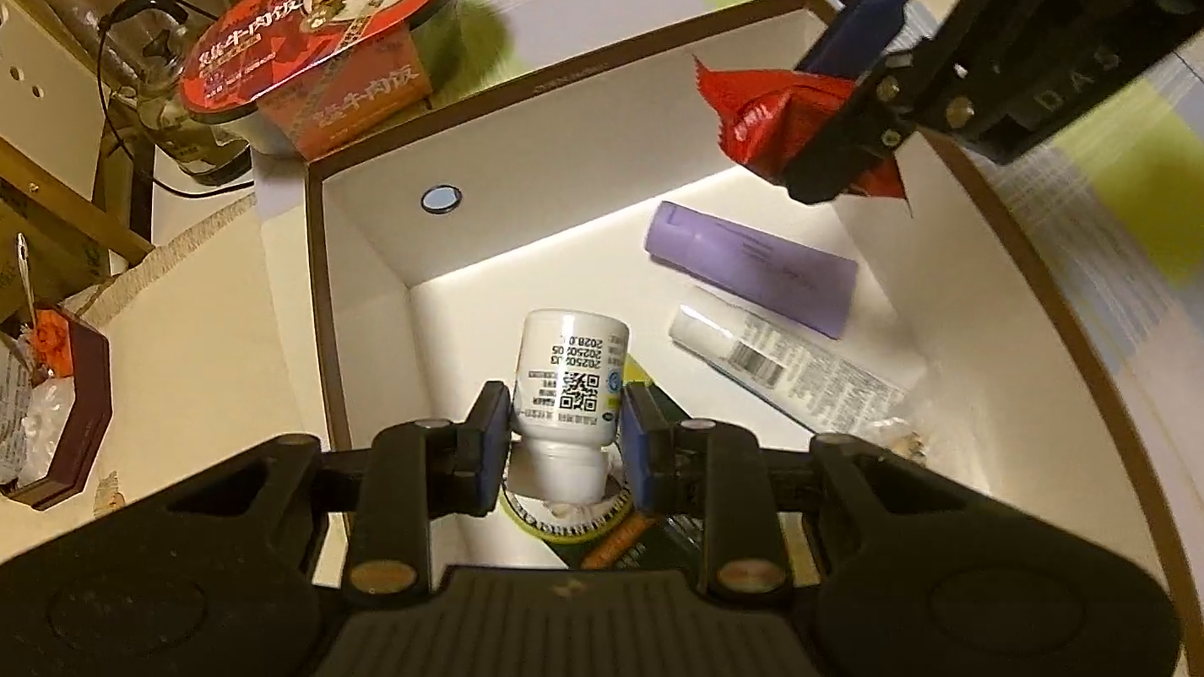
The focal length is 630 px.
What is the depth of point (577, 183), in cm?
31.2
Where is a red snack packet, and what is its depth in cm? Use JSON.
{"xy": [771, 114], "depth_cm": 16.8}
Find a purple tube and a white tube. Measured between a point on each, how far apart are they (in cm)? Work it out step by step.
Purple tube: at (808, 285), depth ≈ 29.8 cm
White tube: at (794, 373), depth ≈ 27.3 cm
Gap in the image plane ≈ 4.3 cm
Depth gap = 29.8 - 27.3 = 2.5 cm
Total distance = √(gap in the image plane² + depth gap²) = √(4.3² + 2.5²) = 5.0 cm
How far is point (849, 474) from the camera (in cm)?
8.3
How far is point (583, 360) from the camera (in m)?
0.137
